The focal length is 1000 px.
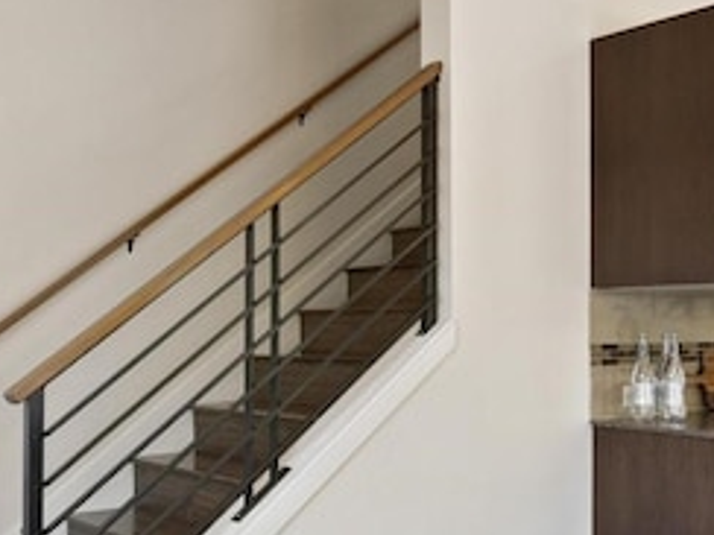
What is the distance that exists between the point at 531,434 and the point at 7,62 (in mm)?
2164

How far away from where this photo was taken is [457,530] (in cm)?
312

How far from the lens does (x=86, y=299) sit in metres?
3.50

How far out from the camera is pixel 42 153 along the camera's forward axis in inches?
135

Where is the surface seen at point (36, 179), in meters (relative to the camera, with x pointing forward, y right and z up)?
(3.41, -1.11, 0.30)

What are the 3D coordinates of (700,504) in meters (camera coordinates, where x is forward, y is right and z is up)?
(3.24, 1.09, -0.76)

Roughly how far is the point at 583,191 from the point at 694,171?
39 cm

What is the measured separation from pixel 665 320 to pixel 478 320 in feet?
3.54

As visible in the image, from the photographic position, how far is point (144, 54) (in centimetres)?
371

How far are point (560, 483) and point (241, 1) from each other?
2.22 metres

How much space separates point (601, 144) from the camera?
366cm

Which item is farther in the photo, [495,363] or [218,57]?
[218,57]

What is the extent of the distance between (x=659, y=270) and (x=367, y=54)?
1.70m

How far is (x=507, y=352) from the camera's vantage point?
10.9 feet

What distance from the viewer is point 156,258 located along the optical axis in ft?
12.2

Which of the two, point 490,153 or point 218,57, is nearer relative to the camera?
point 490,153

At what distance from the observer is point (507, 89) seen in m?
3.41

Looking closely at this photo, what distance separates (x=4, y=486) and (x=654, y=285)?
2.34m

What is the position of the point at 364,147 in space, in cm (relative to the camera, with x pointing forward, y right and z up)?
(455, 2, 53)

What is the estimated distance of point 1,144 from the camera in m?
3.33
